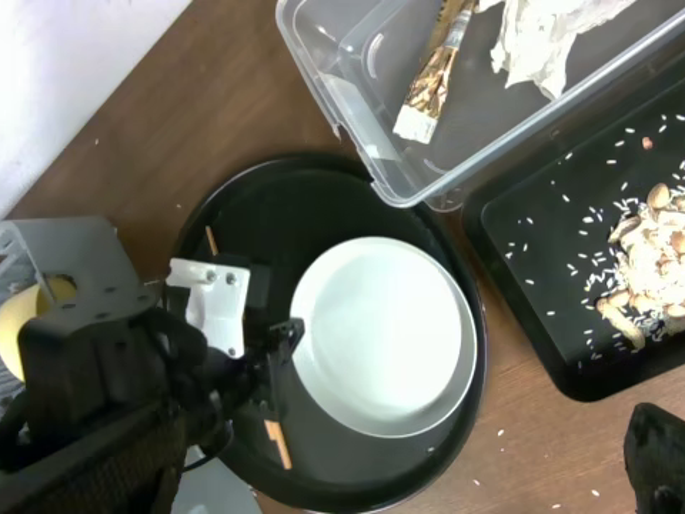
Input: What's the offset between my fingertips and the white napkin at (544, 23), per axis of my own frame (centimetres)?
Output: 10.6 centimetres right / 8.7 centimetres up / 32.2 centimetres forward.
